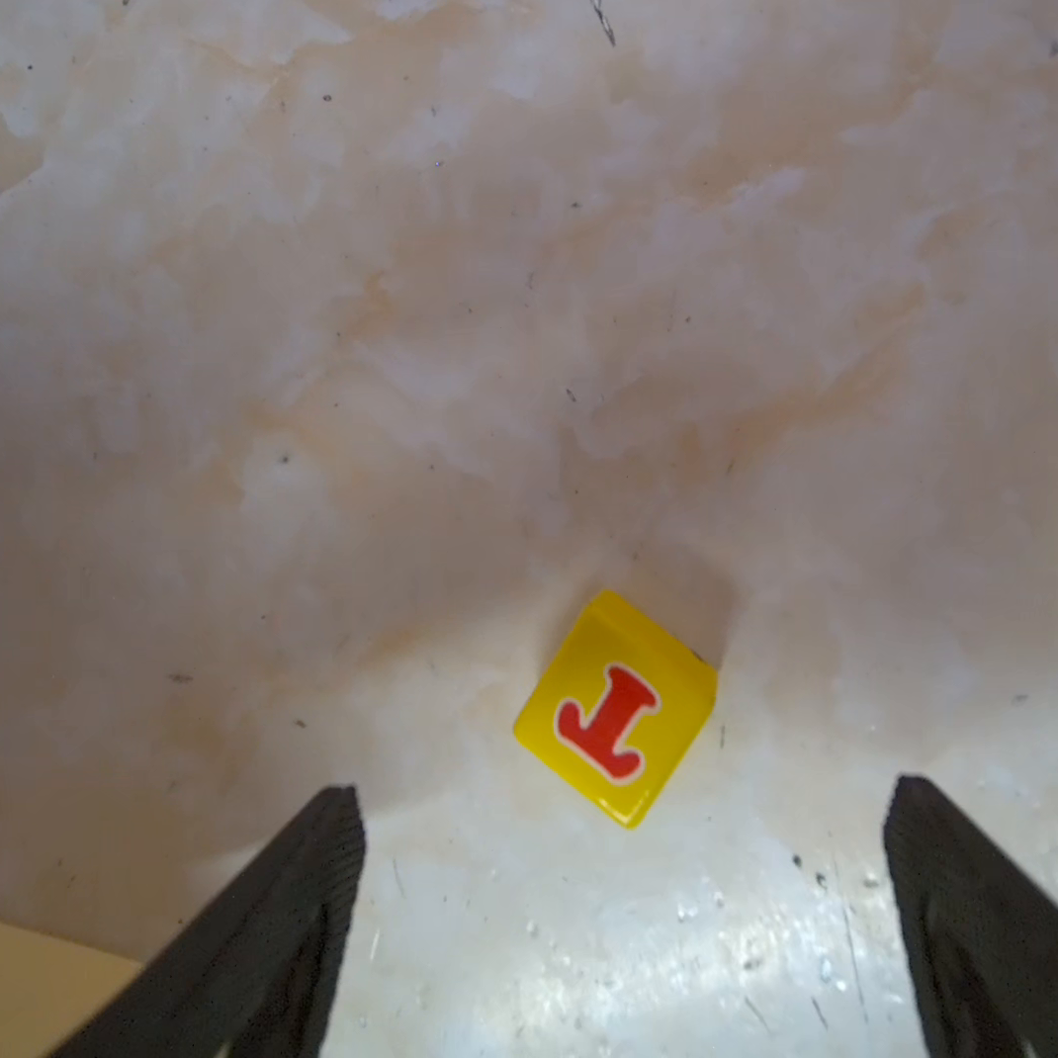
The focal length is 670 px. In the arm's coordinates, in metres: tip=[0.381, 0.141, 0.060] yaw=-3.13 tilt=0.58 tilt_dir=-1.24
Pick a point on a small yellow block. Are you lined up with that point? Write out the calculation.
Small yellow block: pixel (621, 701)
Spot straight below the gripper: (641, 756)
Error right in the image ≈ -0.003 m
Error up in the image ≈ 0.010 m
Image right, in the arm's axes = (cos(yaw), sin(yaw)) = (cos(-3.13), sin(-3.13)) = (-1.000, -0.012)
Image up, in the arm's axes = (-sin(yaw), cos(yaw)) = (0.012, -1.000)
Move = error right * image right + error up * image up = -0.003 * (-1.000, -0.012) + 0.010 * (0.012, -1.000) = (0.003, -0.010) m
New position = tip + move = (0.381, 0.141) + (0.003, -0.010) = (0.384, 0.131) m
Length of the move = sqrt(0.003^2 + (-0.010)^2) = 0.010 m
Lined up (within 0.02 m)? 0.010 < 0.02, so yes
